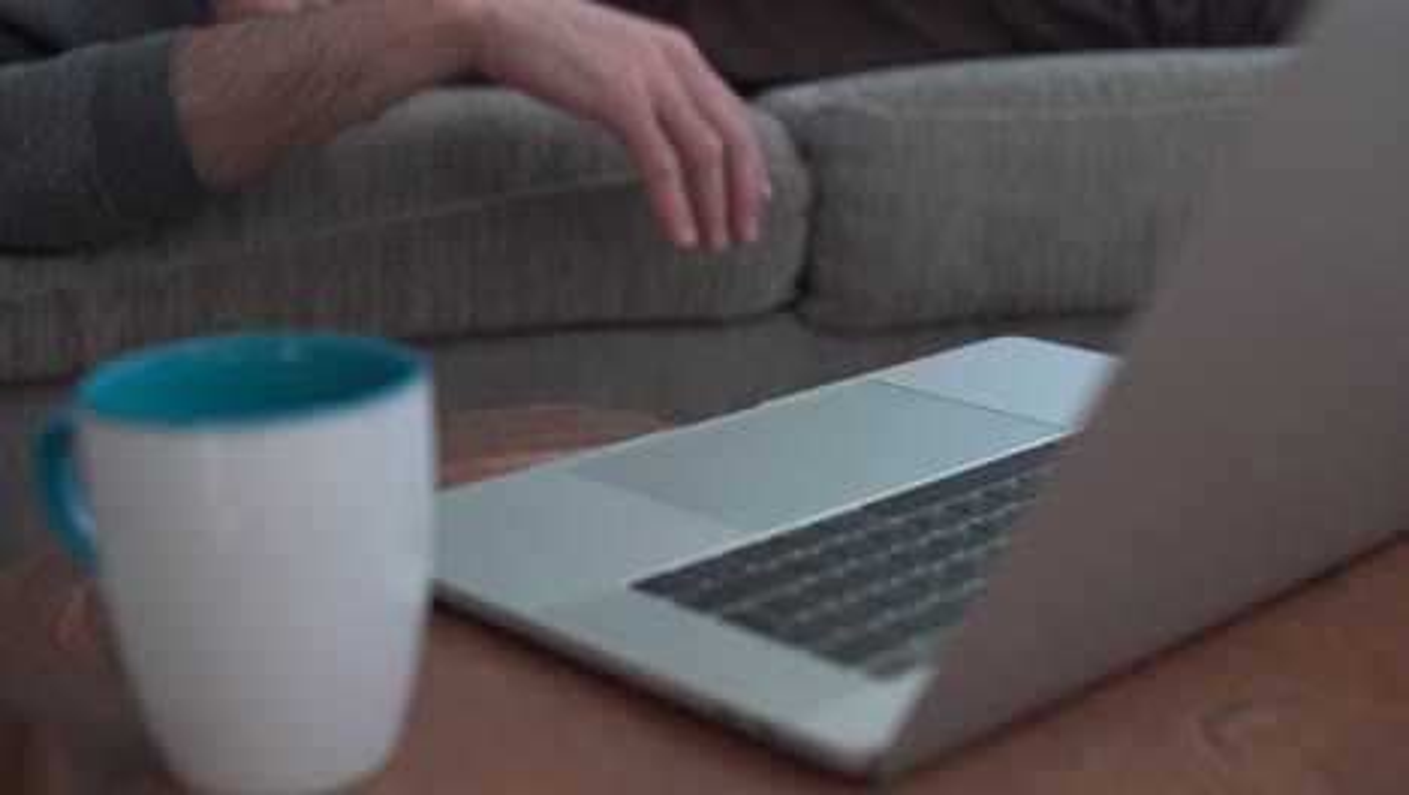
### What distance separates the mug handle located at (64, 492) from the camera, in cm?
76.1 centimetres.

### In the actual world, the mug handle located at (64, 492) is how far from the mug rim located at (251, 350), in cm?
5.9 centimetres.

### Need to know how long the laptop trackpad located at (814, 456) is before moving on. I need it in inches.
6.0 inches.

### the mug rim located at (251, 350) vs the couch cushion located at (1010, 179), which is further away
The couch cushion.

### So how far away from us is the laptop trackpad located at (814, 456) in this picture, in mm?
960 millimetres.

